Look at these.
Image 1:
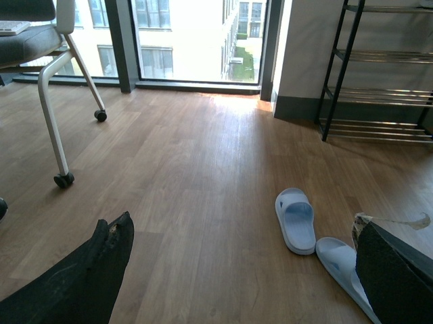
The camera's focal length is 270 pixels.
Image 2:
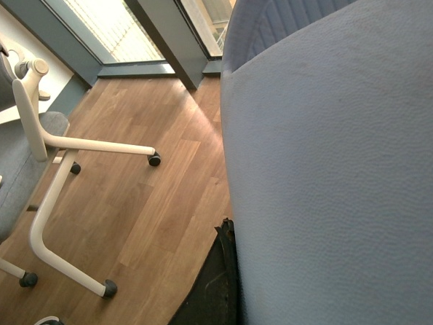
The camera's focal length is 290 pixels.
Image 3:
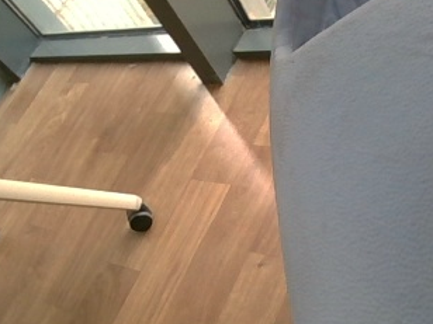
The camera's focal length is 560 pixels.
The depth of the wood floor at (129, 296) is 1021 millimeters.
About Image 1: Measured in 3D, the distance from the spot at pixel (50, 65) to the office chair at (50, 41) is 80 millimeters.
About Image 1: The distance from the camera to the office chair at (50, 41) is 842 millimeters.
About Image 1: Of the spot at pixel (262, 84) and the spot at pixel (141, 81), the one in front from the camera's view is the spot at pixel (262, 84).
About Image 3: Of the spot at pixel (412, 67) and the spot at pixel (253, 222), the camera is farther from the spot at pixel (253, 222).
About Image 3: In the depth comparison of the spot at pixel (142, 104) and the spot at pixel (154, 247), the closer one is the spot at pixel (154, 247).
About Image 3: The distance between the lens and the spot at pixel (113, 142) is 1365 millimeters.
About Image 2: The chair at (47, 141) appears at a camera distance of 732 millimeters.
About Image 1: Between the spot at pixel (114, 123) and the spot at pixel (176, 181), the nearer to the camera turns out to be the spot at pixel (176, 181).
